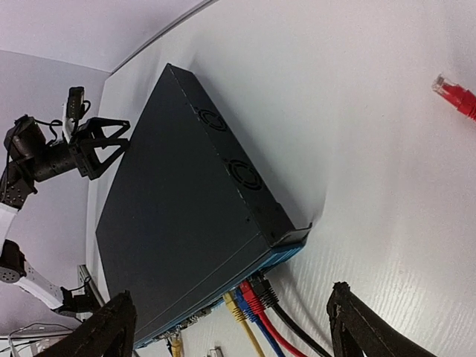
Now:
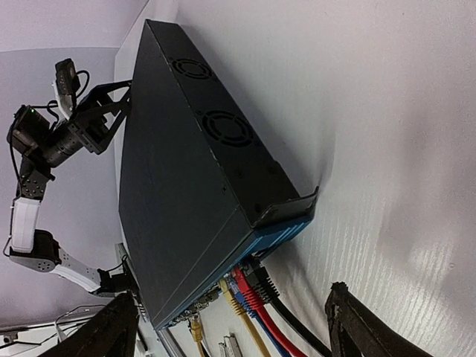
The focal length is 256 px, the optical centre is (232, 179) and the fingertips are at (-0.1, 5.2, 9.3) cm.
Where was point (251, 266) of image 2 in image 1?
[259, 278]
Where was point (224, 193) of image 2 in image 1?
[247, 223]
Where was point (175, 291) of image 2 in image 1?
[171, 306]
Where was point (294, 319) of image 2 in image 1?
[290, 321]
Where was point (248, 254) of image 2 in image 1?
[259, 268]
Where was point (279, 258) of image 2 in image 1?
[274, 275]
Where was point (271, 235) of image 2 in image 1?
[279, 253]
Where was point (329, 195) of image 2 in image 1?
[319, 229]
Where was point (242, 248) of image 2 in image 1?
[258, 262]
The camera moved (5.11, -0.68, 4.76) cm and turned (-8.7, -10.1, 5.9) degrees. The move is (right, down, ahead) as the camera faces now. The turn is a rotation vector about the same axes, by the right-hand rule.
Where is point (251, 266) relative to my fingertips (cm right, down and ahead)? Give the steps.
Match in image 1: (259, 278)
Lens distortion: small
With the camera's turn undone = (259, 278) rotated by (8.7, 10.1, -5.9) degrees = (312, 233)
Shift in x = 312 - 251 = 61 px
Pixels from centre = 312 - 232 = 80 px
Depth = (focal length · move right - pixels from centre · move ahead) / shift = (256 · 5.11 - 80 · 4.76) / 61 = (1308.16 - 380.8) / 61 = 927.36 / 61 = 15.2 cm
Right of the camera ≈ 1.2 cm
Down from the camera ≈ 5.4 cm
Offset = (right, down, depth) - fingertips = (1.2, 5.4, 15.2) - (-0.1, 5.2, 9.3) = (1.3, 0.2, 5.9) cm
Would the fingertips close on that exact spot? no
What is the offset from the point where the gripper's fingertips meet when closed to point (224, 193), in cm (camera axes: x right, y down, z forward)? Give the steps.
Match in image 1: (247, 223)
Lens distortion: small
With the camera's turn undone = (247, 223) rotated by (8.7, 10.1, -5.9) degrees = (295, 180)
Shift in x = 295 - 224 = 71 px
Pixels from centre = 295 - 232 = 63 px
Depth = (focal length · move right - pixels from centre · move ahead) / shift = (256 · 5.11 - 63 · 4.76) / 71 = (1308.16 - 299.88) / 71 = 1008.28 / 71 = 14.2 cm
Right of the camera = (x - centre x) · depth / focal length = (224 - 232) · 14.2 / 256 = -0.4 cm
Down from the camera = (y - centre y) · depth / focal length = (193 - 179) · 14.2 / 256 = 0.8 cm
Offset = (right, down, depth) - fingertips = (-0.4, 0.8, 14.2) - (-0.1, 5.2, 9.3) = (-0.3, -4.4, 4.9) cm
Would the fingertips close on that exact spot? no
